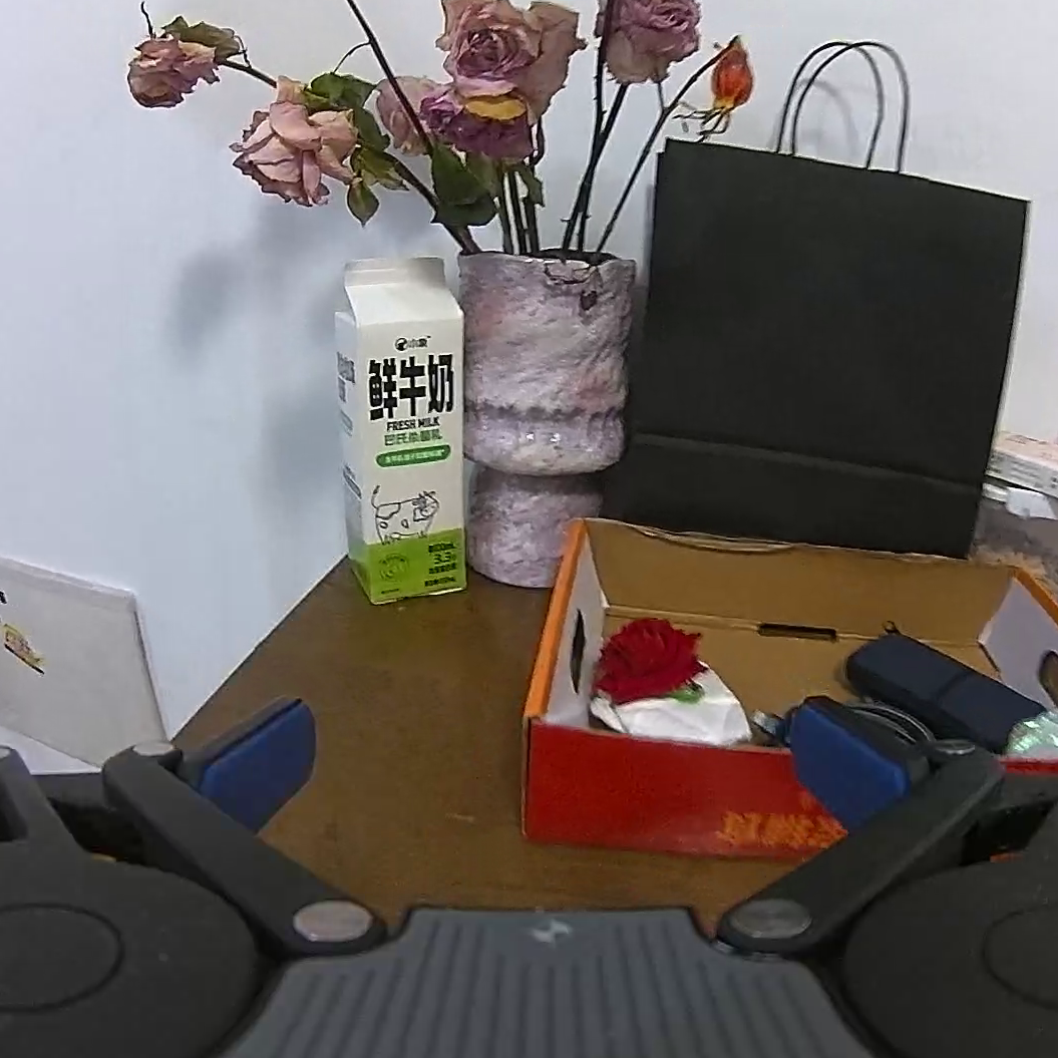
For a two-finger grasp, how wide is the red rose at pixel (649,658), in centimeters?
around 5 cm

What depth would a depth sensor at the camera report for the orange-edged cardboard box at pixel (777,613), in centimeters?
around 50 cm

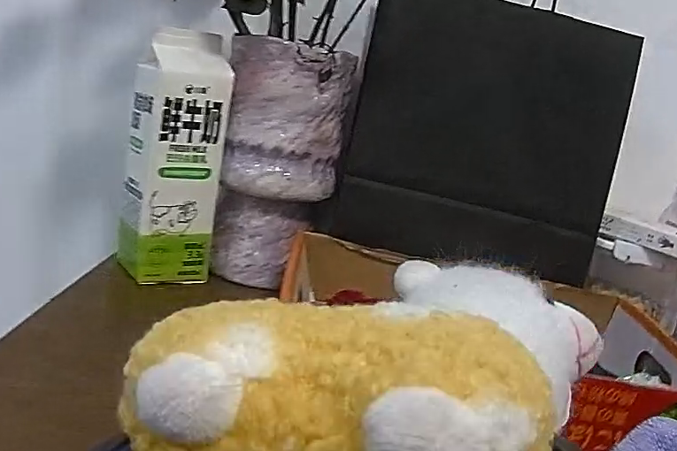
What depth would a depth sensor at the camera report for the milk carton at pixel (187,78), in centimeters?
around 54 cm

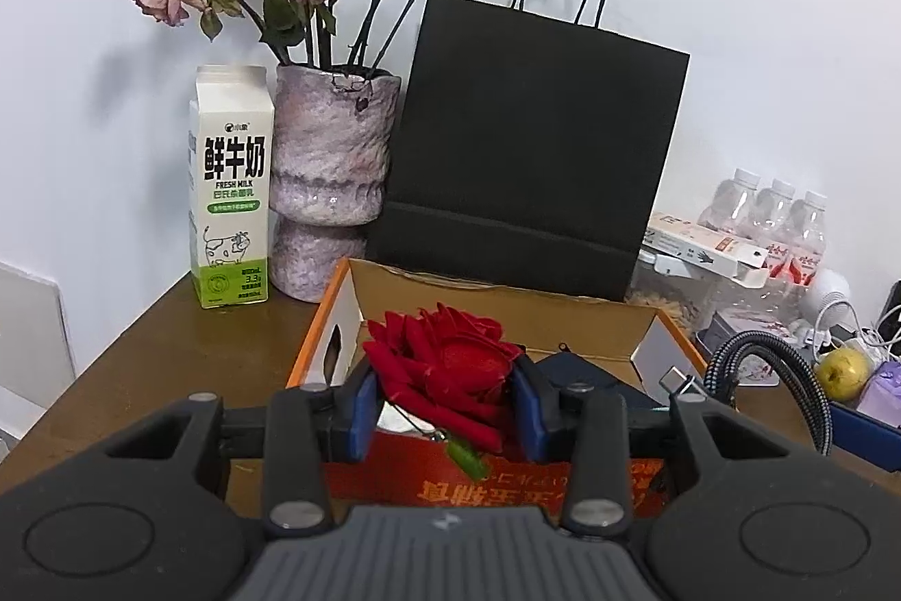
What depth would a depth sensor at the camera report for the cardboard box at pixel (635,344), in centimeters?
around 51 cm

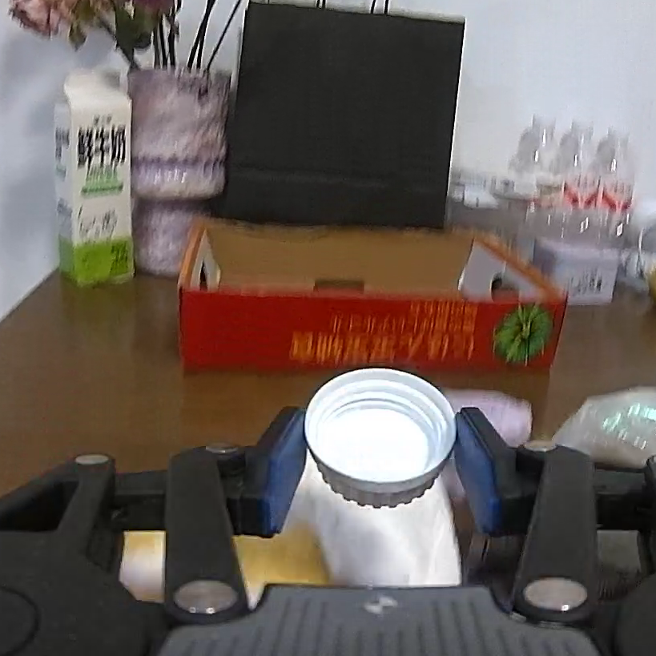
What depth would a depth sensor at the camera report for the red cardboard box at pixel (267,295), in centimeters?
around 44 cm

